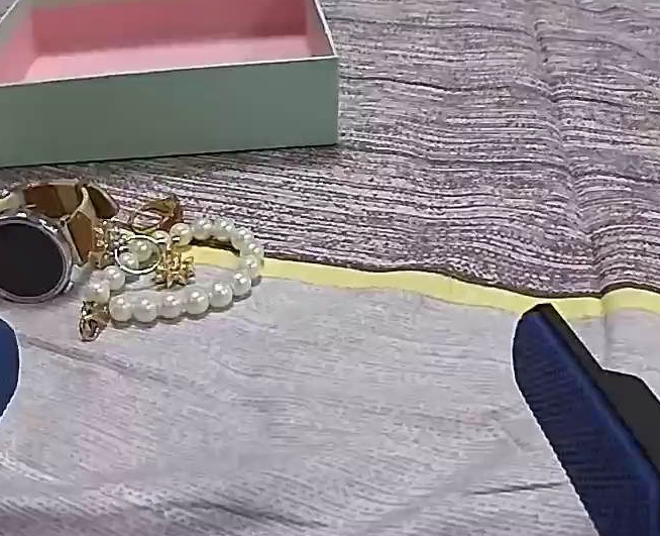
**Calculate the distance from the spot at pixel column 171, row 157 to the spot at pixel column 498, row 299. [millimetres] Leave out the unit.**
174

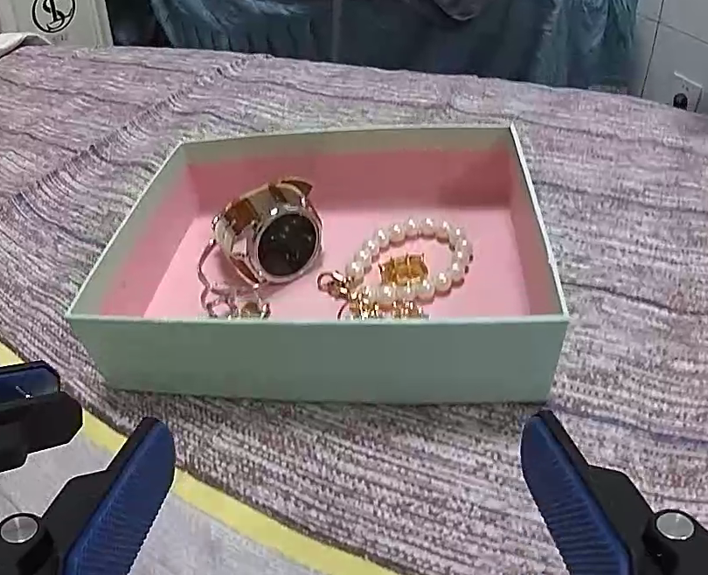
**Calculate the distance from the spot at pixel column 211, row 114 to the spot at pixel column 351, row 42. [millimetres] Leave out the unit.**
562

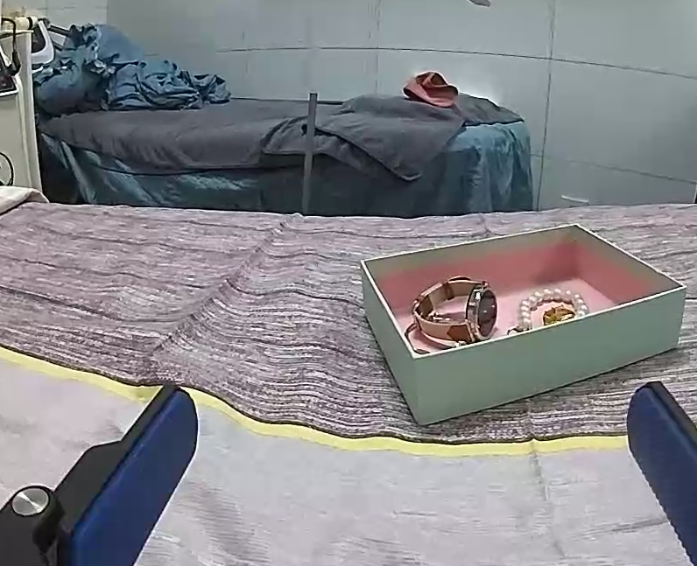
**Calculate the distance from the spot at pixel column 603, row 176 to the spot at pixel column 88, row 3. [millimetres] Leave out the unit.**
2611

